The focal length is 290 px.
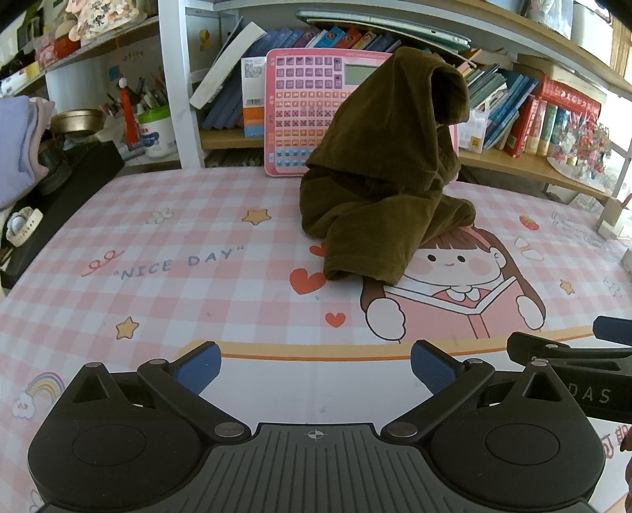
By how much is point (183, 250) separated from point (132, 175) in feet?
1.050

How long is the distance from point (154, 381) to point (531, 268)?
0.382m

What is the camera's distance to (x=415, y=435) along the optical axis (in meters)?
0.056

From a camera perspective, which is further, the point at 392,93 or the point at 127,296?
the point at 127,296

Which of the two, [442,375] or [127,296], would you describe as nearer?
[442,375]

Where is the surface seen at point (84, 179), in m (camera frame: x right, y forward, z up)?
(-0.429, 0.400, 0.171)

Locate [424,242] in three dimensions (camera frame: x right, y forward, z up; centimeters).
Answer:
(11.6, 30.5, 3.2)

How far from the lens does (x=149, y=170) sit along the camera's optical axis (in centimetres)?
52.4

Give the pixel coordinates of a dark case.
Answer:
(59, 186)

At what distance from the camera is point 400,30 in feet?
1.077

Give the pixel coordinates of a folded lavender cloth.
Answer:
(16, 146)

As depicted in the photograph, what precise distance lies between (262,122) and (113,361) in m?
0.412

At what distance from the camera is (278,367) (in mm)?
209

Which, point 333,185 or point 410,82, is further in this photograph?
point 333,185

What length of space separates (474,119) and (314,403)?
20.57 inches

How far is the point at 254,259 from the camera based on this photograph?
295mm

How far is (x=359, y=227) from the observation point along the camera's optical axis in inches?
10.09

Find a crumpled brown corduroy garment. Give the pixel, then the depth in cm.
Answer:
[387,178], 26.4 cm

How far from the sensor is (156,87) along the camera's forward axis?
1.706ft

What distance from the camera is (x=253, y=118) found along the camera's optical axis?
43.4 centimetres

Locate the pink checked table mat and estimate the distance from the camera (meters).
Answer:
(178,245), 0.313 meters

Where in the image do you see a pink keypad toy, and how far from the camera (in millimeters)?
[304,115], 400 millimeters
